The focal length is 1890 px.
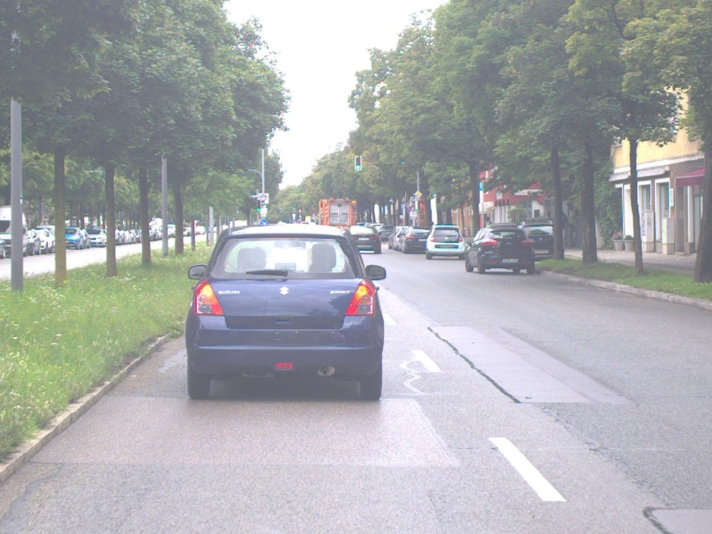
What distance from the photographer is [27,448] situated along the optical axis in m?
11.4

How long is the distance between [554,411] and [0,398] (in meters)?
5.69

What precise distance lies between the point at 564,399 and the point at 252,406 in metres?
2.86

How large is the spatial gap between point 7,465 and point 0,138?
2531 cm

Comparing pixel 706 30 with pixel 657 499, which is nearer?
pixel 657 499

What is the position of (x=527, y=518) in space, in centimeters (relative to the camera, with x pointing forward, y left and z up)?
(982, -89, -130)

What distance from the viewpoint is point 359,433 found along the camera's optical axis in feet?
44.7

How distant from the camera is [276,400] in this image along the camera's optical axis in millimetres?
15251

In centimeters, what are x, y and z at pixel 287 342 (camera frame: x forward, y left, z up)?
(1496, 55, -60)

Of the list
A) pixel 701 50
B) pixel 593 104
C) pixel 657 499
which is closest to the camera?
pixel 657 499

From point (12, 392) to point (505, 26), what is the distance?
4216cm

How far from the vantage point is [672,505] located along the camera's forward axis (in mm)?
10433

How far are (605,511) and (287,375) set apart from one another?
532 centimetres

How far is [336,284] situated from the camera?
15111 millimetres

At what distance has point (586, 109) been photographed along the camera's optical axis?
46459mm

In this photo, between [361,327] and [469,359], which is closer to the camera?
[361,327]

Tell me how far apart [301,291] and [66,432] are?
9.83 ft

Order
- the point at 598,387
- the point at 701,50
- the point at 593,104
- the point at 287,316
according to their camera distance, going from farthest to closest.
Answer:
the point at 593,104 → the point at 701,50 → the point at 598,387 → the point at 287,316

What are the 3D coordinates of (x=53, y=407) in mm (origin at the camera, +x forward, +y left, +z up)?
(12978, 2085, -964)

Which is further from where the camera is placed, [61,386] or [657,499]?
[61,386]

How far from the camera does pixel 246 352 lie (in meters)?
15.1

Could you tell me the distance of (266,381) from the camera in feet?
51.7

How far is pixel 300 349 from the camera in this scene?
49.4 ft
